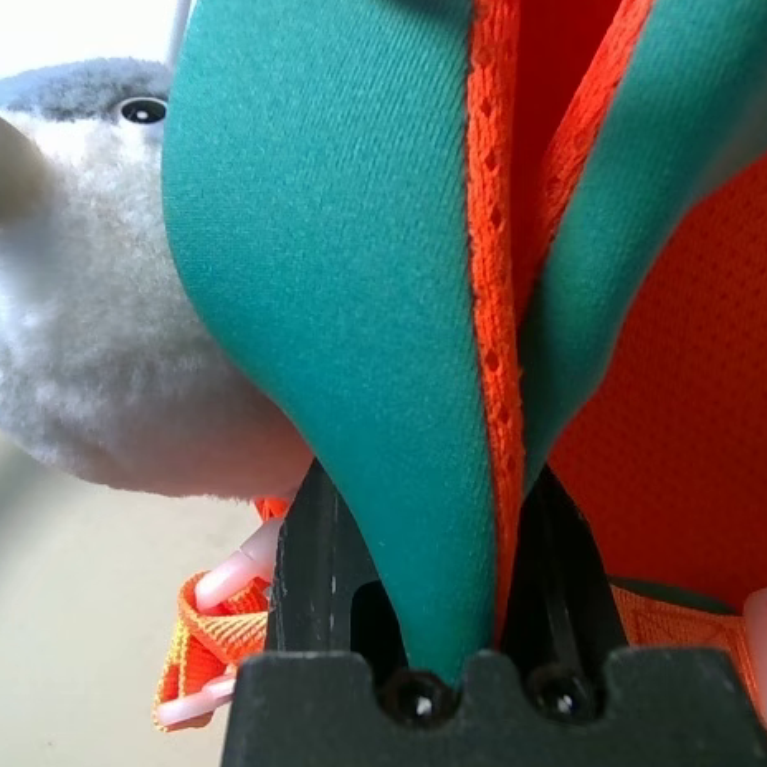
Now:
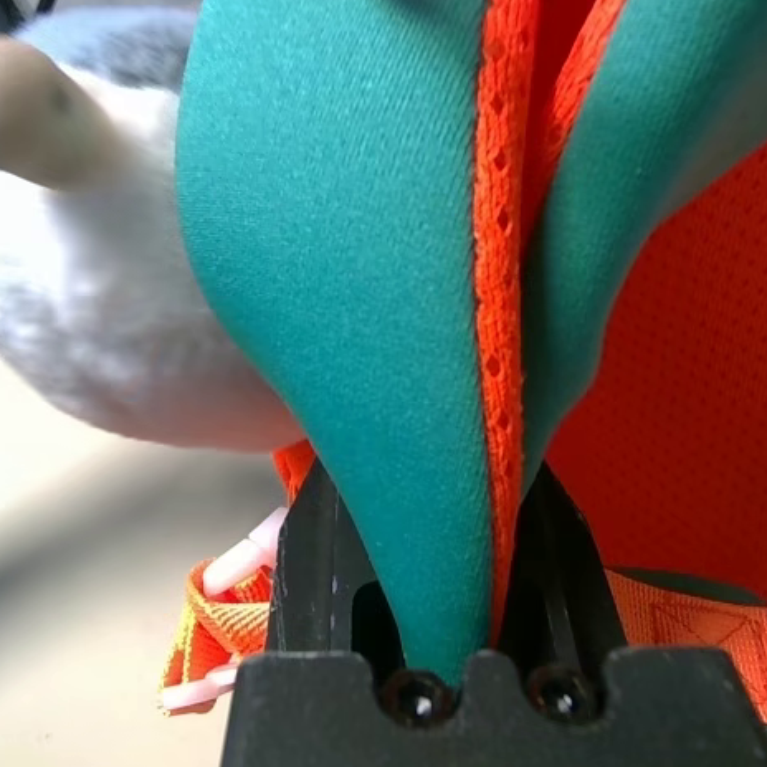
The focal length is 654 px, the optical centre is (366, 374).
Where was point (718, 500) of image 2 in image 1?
[694, 510]
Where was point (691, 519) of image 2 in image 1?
[669, 530]
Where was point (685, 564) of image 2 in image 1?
[664, 573]
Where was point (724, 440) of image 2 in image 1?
[699, 453]
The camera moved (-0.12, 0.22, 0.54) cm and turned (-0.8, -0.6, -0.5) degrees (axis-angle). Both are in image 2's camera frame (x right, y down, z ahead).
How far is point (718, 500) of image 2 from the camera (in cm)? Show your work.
In image 1: (694, 510)
Lens distortion: small
Corrected for the turn = (694, 510) rotated by (0.8, 0.6, 0.5) degrees = (701, 504)
Parallax in x = 701 − 718 = -17 px
Pixels from centre = 701 − 366 = 335 px
Depth = (focal length × move right − pixels from centre × move ahead) ÷ parallax = (654 × (-0.12) − 335 × 0.54) ÷ (-17) = (-78.48 − 180.9) ÷ (-17) = -259.38 ÷ (-17) = 15.3 cm
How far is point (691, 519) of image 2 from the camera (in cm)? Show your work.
In image 1: (669, 530)
Lens distortion: small
Corrected for the turn = (669, 530) rotated by (0.8, 0.6, 0.5) degrees = (675, 524)
Parallax in x = 675 − 691 = -16 px
Pixels from centre = 675 − 366 = 309 px
Depth = (focal length × move right − pixels from centre × move ahead) ÷ parallax = (654 × (-0.12) − 309 × 0.54) ÷ (-16) = (-78.48 − 166.86) ÷ (-16) = -245.34 ÷ (-16) = 15.3 cm
